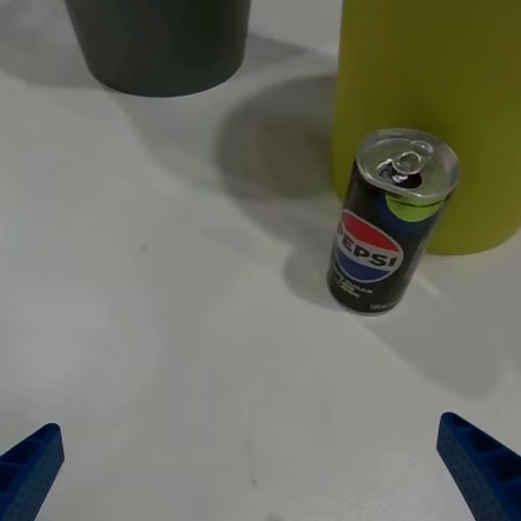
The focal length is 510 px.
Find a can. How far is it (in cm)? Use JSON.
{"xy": [390, 222], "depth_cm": 25.2}
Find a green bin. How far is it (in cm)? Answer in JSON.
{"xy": [459, 41], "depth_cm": 23.1}
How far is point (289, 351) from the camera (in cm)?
30.1
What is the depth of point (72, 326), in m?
0.303
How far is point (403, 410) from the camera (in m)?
0.280
